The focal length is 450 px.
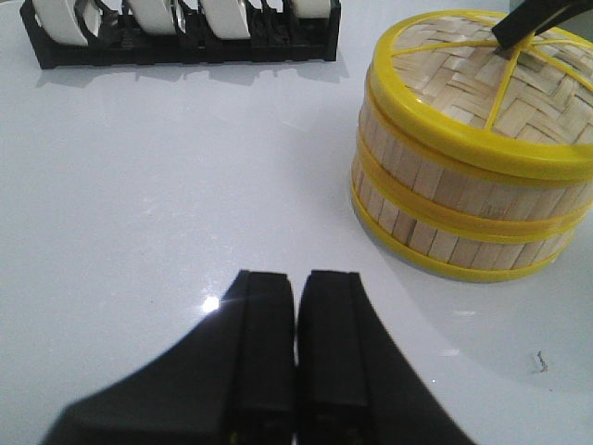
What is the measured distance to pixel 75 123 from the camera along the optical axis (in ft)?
1.733

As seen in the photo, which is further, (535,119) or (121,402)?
(535,119)

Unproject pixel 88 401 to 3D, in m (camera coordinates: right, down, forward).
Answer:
(-0.030, 0.029, 0.066)

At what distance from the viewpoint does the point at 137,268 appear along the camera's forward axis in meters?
0.390

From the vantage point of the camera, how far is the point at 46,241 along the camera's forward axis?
1.320 ft

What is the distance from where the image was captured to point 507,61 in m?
0.354

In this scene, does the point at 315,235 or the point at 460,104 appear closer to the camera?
the point at 460,104

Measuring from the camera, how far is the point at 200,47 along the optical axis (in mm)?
618

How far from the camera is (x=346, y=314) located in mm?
94

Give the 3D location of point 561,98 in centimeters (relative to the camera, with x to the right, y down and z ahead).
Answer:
(19.5, -7.6, 33.8)

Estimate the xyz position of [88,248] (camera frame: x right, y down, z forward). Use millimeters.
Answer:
(-182, 41, 400)

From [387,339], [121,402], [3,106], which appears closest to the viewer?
[121,402]

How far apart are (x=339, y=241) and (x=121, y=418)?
14.50 inches

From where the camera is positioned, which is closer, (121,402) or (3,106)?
(121,402)

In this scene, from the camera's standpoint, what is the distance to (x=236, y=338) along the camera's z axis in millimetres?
84

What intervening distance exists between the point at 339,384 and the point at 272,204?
379mm

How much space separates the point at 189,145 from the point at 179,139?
0.016m

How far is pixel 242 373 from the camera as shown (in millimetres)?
78

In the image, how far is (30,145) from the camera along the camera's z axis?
49.7 centimetres

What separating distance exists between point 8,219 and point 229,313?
411 millimetres

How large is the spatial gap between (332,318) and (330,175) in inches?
15.74

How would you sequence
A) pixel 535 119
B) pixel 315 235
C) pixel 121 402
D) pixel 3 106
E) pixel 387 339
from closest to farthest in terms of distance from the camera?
1. pixel 121 402
2. pixel 387 339
3. pixel 535 119
4. pixel 315 235
5. pixel 3 106
